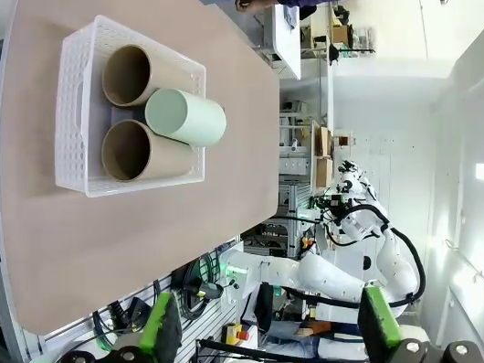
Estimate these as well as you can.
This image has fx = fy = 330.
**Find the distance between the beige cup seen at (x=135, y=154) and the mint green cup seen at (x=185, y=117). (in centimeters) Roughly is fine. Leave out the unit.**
11

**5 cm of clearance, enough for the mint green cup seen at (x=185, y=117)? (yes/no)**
No.

